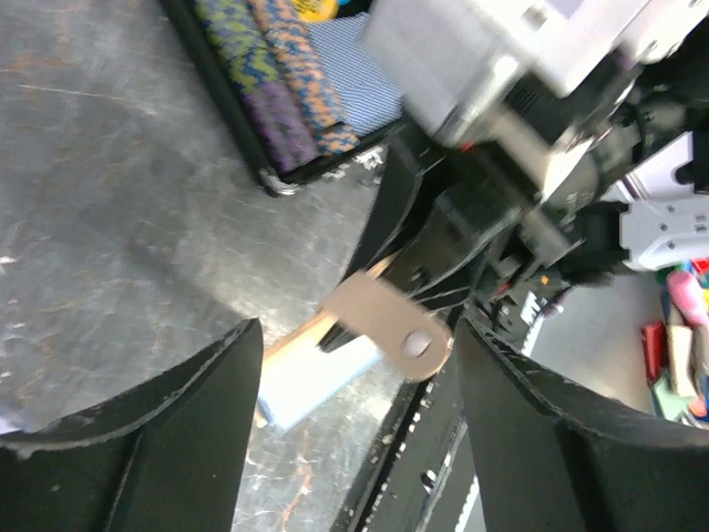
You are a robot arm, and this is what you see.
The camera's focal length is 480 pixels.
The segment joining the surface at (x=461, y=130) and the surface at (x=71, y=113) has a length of 32.4 centimetres.
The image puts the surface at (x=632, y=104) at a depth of 18.1 centimetres.
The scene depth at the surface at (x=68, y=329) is 32.6 centimetres.
